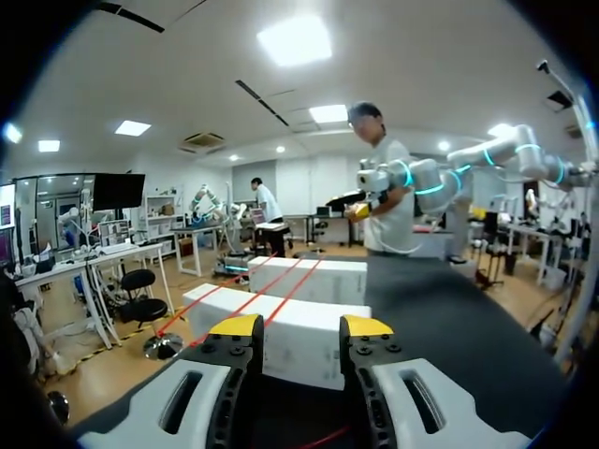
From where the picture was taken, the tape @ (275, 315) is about 0.23m away.
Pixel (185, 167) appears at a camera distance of 4.49m.
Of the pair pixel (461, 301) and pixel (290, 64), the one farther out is pixel (290, 64).
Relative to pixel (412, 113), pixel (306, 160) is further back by 2.74m.
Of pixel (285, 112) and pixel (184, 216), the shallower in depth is pixel (285, 112).
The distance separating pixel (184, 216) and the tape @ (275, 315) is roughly 5.13m.
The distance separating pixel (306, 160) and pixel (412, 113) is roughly 3.29m.
